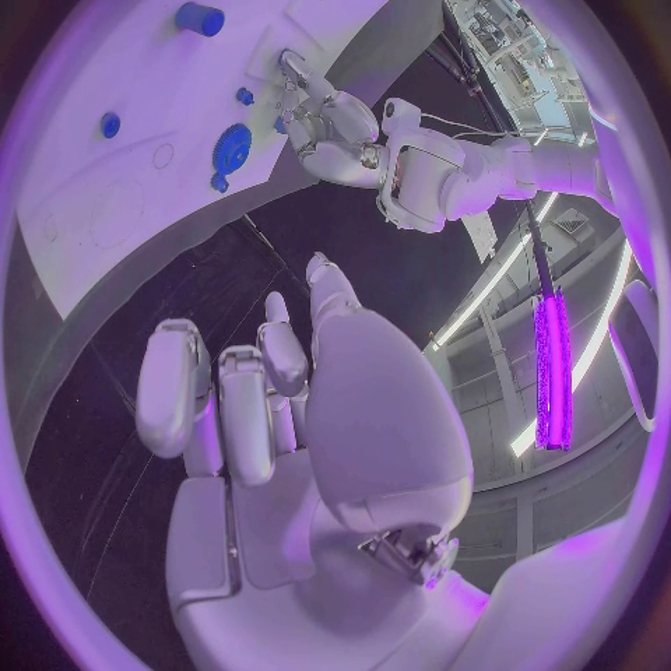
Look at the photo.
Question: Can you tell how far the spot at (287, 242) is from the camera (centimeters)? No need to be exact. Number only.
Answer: 97

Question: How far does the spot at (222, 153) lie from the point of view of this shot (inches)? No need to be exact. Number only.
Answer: 7

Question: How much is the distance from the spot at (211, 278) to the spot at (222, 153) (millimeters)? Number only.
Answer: 664

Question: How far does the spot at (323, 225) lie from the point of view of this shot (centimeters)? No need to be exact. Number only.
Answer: 94

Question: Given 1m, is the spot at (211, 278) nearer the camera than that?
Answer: yep

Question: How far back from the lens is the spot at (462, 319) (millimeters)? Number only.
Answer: 2197

